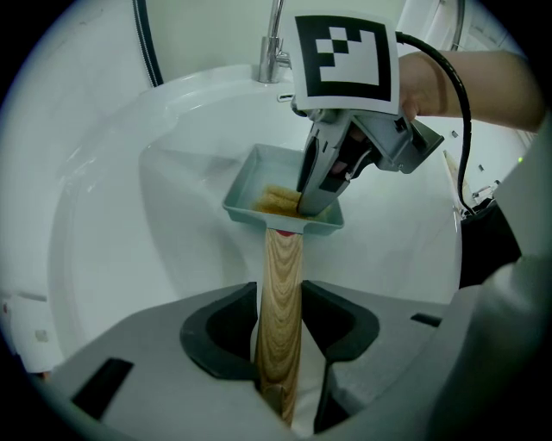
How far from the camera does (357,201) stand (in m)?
0.256

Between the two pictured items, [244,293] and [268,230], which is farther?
[268,230]

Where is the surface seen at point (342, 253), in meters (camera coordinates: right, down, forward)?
(0.108, 0.055, 0.198)

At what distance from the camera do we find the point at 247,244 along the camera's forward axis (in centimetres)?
19.3

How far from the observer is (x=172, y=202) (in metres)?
0.179

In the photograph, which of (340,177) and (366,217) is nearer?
(340,177)

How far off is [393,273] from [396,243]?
70 mm

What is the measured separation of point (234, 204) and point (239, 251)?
69mm

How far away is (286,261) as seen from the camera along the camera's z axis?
0.113 m

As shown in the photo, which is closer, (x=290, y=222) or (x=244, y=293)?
(x=244, y=293)

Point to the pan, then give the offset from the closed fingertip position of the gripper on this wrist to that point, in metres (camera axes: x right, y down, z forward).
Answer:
[285,194], offset (0.003, -0.087, 0.055)

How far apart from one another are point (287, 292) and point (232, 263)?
10.7 cm

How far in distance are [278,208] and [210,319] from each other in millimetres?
139

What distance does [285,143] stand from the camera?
31.8cm

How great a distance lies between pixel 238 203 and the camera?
0.197 meters

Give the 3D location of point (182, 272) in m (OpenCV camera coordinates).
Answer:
(-0.132, 0.073, 0.151)

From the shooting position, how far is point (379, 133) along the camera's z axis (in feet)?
0.207

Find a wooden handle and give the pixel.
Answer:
[282, 301]

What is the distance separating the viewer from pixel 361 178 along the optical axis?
293mm
